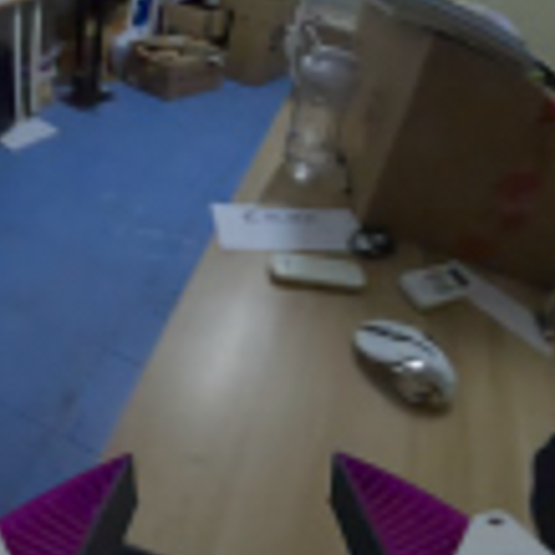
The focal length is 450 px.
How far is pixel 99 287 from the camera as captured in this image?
4.463 feet

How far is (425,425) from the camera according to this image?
43.1 centimetres

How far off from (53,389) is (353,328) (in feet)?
2.980

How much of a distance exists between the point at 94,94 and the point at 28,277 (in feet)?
5.019

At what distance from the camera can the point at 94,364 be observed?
1.154 meters

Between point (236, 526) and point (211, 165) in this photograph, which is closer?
point (236, 526)

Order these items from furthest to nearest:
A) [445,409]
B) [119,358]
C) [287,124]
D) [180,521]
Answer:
[119,358], [287,124], [445,409], [180,521]

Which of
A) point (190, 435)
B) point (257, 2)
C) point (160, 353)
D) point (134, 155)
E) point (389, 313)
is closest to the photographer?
point (190, 435)

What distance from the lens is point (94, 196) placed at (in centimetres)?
170.8

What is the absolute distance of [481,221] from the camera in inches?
24.37

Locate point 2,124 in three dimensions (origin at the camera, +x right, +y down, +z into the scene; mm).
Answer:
(-1380, -804, 1868)

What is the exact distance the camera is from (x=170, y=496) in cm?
31.6

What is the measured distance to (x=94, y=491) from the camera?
11.6cm

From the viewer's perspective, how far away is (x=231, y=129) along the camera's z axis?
2.415m

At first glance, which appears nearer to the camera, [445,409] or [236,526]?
[236,526]

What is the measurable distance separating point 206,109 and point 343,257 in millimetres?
2269

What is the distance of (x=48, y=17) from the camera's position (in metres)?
2.161

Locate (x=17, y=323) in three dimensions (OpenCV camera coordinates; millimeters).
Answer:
(-773, 135, 1170)

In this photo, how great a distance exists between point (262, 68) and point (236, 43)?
0.271 m

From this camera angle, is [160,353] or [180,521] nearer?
[180,521]

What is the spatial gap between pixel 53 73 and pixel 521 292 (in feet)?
8.896

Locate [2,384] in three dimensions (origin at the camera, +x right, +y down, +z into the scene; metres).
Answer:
(-0.736, 0.289, 1.014)

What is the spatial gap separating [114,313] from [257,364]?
3.259ft
